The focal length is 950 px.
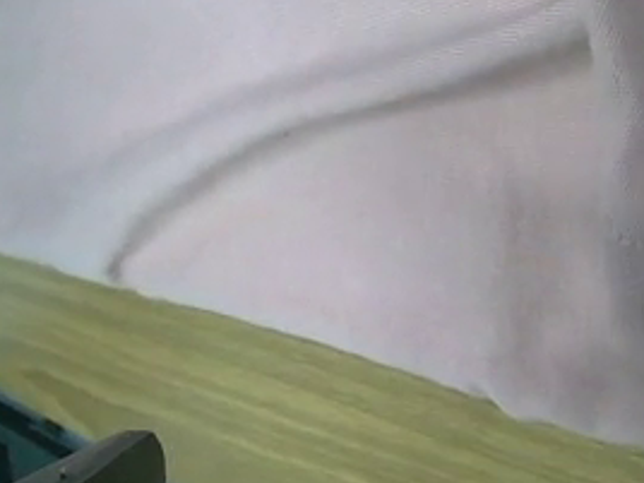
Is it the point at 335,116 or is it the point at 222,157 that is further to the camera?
the point at 222,157

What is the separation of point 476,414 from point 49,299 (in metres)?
0.217

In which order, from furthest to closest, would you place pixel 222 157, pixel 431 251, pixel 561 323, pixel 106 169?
pixel 106 169, pixel 222 157, pixel 431 251, pixel 561 323

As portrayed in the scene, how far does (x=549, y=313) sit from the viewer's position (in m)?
0.196

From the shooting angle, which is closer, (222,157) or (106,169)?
(222,157)

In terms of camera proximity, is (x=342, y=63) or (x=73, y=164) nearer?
(x=342, y=63)

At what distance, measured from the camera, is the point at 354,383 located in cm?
25.6

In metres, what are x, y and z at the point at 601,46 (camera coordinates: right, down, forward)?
(0.050, -0.035, 0.168)

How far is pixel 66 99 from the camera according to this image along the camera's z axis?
326 millimetres

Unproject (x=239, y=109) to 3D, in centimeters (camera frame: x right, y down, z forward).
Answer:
(-2.1, -3.4, 25.6)

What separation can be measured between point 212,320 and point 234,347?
0.011 meters

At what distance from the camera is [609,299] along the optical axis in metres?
0.183

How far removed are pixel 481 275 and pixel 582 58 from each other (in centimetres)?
5.6

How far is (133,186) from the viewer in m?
0.310

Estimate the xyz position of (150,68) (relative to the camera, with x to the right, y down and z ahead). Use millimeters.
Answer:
(-47, -48, 281)

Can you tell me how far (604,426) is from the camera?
194 millimetres

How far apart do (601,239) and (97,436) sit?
27.1 cm

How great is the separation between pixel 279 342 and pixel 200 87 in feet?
0.242

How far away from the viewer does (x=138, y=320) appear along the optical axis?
33.8cm

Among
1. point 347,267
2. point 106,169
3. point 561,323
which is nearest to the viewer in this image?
point 561,323

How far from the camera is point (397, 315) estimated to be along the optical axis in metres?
0.233

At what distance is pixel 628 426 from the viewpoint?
189 millimetres

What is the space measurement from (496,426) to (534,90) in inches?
3.24
